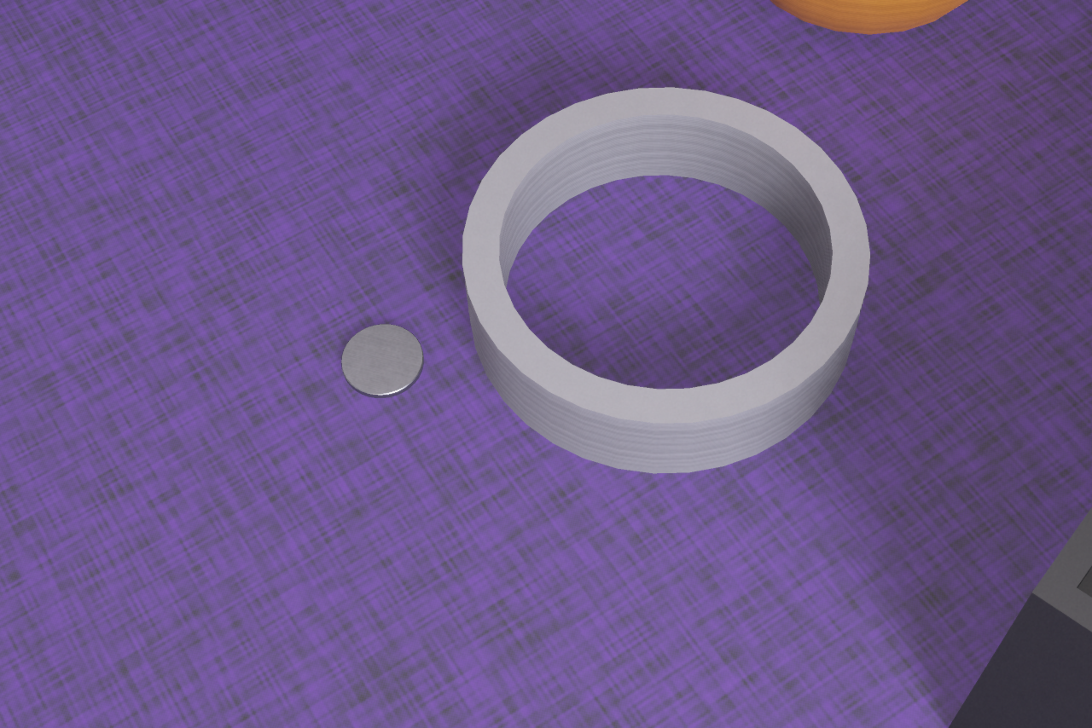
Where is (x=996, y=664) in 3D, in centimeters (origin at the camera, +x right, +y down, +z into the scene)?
(8.2, 5.5, 28.9)

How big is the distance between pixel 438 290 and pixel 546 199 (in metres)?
0.035

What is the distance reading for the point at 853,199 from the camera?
0.365m

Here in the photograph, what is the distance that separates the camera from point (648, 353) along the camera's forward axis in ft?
1.225

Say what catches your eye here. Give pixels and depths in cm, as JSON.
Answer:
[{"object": "coin", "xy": [382, 361], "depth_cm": 37.2}]

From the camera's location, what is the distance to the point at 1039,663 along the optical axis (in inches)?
10.91

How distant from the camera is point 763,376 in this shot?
13.46 inches

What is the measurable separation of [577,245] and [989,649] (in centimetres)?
13.6

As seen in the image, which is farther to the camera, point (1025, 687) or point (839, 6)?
point (839, 6)

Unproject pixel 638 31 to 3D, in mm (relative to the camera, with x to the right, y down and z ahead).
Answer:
(25, -89, 424)

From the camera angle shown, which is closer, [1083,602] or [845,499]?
[1083,602]

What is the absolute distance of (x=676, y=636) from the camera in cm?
33.8

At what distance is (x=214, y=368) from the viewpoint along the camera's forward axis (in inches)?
14.77

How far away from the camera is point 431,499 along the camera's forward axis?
0.356 m

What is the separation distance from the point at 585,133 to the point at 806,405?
0.278ft

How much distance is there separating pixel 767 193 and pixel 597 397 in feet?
0.266

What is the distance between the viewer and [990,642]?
1.099 ft

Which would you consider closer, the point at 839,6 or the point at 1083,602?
the point at 1083,602
